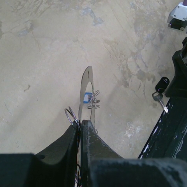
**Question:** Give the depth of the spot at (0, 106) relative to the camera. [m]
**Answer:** About 0.32 m.

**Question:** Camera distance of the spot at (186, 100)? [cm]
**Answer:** About 39 cm.

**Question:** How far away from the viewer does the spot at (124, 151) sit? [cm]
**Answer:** About 34 cm.

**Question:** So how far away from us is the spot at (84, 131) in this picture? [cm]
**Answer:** About 11 cm.

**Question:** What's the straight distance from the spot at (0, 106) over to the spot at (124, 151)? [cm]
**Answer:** About 26 cm.

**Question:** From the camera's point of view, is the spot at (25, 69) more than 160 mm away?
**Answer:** Yes.

